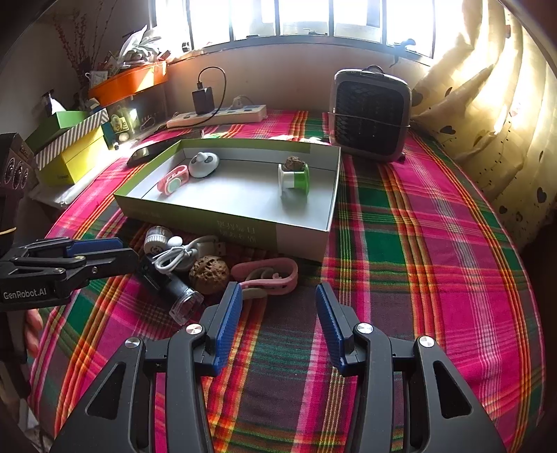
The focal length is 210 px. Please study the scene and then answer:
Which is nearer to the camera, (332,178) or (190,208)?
(190,208)

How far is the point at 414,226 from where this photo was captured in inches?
7.46

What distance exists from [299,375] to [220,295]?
0.080 meters

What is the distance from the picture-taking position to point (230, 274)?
153mm

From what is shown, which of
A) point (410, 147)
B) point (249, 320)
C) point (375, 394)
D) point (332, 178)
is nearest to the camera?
point (375, 394)

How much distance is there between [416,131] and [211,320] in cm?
59.7

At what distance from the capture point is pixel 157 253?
16.4 cm

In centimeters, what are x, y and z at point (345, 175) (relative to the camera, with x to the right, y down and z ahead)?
(8.7, -7.5, 25.6)

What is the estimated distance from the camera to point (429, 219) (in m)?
0.197

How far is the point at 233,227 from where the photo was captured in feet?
0.540

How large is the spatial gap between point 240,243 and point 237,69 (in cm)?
55.9

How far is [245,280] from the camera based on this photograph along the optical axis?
0.146 meters

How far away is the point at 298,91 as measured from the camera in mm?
480

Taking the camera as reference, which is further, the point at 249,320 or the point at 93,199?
the point at 93,199

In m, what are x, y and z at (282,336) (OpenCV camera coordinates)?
(0.003, 0.067, 0.129)

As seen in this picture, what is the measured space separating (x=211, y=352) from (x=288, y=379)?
0.067 m

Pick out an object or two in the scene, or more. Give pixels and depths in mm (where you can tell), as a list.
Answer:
- white cable (176, 257)
- walnut (209, 273): 140 mm
- shallow green box (195, 217): 172 mm
- black cylinder (171, 285): 132 mm
- pink strap (267, 275): 148 mm
- white-green spool (293, 179): 209 mm

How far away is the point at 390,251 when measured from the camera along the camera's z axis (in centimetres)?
17.1
